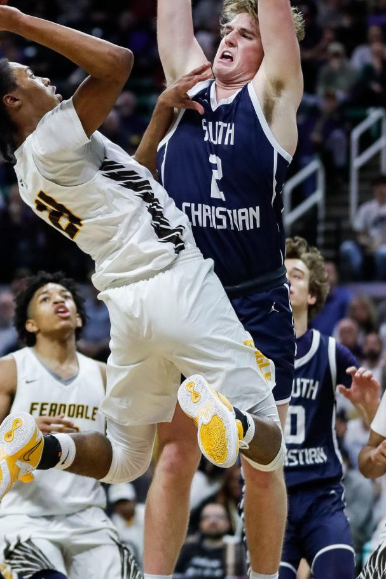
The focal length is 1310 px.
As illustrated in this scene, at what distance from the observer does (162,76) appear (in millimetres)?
16028

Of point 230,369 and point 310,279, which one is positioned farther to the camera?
point 310,279

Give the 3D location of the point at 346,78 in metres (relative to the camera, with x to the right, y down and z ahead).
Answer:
(1.69, -2.32, 14.40)

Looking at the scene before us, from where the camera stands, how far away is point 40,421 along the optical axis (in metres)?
6.36

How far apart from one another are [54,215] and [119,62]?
674 mm

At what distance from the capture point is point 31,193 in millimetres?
5238

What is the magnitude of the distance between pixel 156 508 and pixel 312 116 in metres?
9.04

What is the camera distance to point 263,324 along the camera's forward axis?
5.42 metres

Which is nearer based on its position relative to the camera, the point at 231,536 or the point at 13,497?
the point at 13,497

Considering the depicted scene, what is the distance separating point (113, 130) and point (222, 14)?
8.48 meters

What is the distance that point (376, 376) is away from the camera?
1044 centimetres

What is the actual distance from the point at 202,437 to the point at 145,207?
3.29 ft

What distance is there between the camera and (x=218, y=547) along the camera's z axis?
9453 mm

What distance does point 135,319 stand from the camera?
5.02 metres

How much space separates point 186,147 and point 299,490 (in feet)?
6.92

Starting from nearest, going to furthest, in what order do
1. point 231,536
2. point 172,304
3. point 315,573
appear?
1. point 172,304
2. point 315,573
3. point 231,536

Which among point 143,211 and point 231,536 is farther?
point 231,536

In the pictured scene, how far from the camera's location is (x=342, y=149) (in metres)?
13.5

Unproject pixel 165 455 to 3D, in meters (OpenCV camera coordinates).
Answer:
(-0.11, 0.68, 5.41)

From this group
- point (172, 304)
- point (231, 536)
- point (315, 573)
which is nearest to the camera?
point (172, 304)

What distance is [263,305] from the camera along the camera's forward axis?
542 cm

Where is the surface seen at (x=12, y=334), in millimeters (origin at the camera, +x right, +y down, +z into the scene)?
(-1748, 434, 12713)

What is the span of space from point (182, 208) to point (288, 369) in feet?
2.65
